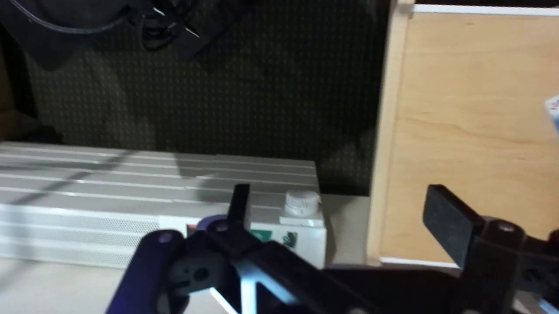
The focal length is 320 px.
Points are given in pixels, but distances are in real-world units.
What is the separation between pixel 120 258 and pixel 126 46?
2.555 feet

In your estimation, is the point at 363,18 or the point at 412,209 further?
the point at 363,18

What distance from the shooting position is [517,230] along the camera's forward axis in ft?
0.381

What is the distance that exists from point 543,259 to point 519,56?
0.361 meters

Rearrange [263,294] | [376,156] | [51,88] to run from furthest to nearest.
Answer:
[51,88]
[376,156]
[263,294]

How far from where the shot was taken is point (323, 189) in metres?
1.190

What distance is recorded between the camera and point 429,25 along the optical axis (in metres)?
0.375

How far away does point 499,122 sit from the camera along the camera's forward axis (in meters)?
0.401

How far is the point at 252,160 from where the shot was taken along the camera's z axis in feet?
3.153

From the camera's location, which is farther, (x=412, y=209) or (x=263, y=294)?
(x=412, y=209)

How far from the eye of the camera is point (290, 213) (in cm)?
58.0

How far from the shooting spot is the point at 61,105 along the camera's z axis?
1.193 metres

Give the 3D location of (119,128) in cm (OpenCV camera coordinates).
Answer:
(-60.7, -11.3, 119.9)

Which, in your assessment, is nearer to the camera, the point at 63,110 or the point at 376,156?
the point at 376,156

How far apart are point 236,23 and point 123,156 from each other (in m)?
0.554

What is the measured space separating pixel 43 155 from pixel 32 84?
1.433ft

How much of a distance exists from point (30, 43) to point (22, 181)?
49.0 centimetres

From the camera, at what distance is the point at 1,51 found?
45.15 inches

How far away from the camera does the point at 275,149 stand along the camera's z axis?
1.167 metres

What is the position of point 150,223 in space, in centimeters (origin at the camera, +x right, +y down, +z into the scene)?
(-25.2, 12.6, 61.8)

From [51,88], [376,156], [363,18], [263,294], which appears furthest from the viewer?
[51,88]

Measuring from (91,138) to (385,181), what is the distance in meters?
1.177

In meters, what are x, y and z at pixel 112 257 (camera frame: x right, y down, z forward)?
(-0.347, 0.203, 0.660)
